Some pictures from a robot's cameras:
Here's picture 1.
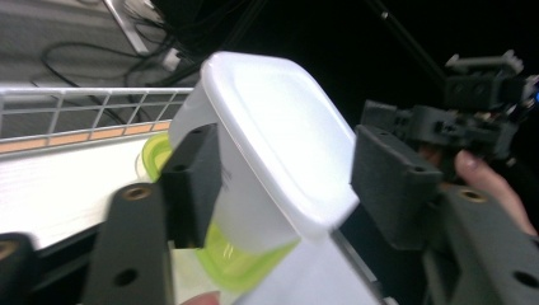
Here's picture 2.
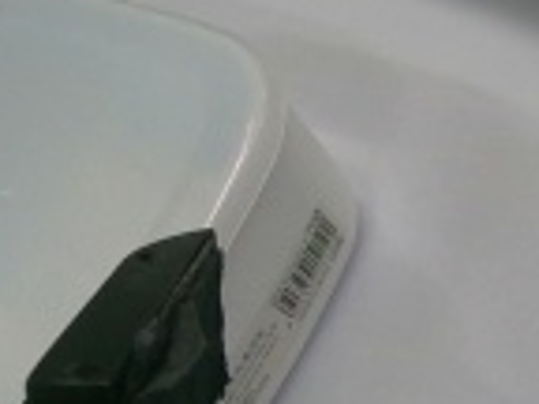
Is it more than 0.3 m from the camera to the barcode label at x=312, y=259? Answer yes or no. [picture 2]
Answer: no
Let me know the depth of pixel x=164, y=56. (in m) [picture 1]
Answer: Roughly 1.683 m.
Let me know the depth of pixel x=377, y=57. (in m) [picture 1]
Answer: 1.179 m from the camera.
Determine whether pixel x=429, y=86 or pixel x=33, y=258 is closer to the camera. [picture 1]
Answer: Pixel x=33, y=258, I think.
